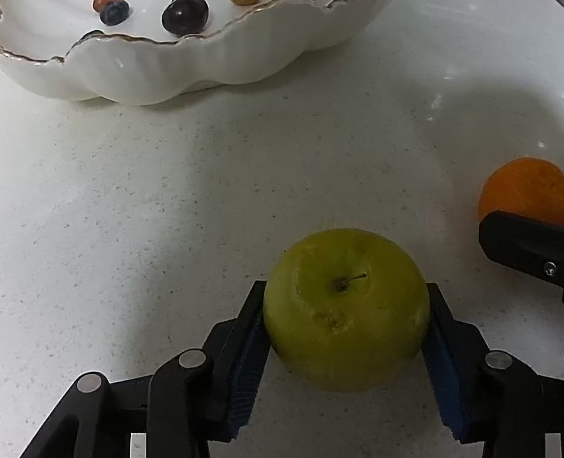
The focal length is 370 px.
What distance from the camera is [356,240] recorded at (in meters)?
0.098

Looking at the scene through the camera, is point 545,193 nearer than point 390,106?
Yes

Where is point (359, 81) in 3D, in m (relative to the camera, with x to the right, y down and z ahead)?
(0.041, -0.080, 0.184)

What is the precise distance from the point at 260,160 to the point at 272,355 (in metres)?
0.085

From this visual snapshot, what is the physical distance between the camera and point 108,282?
0.138m

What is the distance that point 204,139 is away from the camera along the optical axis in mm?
169

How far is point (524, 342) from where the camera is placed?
0.381ft

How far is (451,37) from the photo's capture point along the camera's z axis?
20.7 cm

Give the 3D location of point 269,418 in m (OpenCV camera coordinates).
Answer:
(-0.007, 0.065, 0.113)

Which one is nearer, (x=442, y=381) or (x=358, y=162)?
(x=442, y=381)

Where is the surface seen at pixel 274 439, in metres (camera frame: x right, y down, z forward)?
(-0.005, 0.072, 0.110)

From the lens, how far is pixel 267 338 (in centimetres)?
10.5

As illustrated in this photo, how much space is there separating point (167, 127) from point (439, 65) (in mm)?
162

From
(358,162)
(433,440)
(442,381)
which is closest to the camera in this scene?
(442,381)

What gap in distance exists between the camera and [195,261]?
0.463 feet

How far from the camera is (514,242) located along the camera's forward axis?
0.101 m

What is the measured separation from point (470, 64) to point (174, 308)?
217 mm

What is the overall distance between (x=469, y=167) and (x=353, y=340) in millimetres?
116

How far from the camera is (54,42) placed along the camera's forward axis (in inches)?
7.39

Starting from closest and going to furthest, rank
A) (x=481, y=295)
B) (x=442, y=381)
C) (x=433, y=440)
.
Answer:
1. (x=442, y=381)
2. (x=433, y=440)
3. (x=481, y=295)

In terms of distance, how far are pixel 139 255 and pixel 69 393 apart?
0.078 metres

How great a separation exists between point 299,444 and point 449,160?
0.457ft

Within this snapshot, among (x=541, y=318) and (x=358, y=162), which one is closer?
(x=541, y=318)
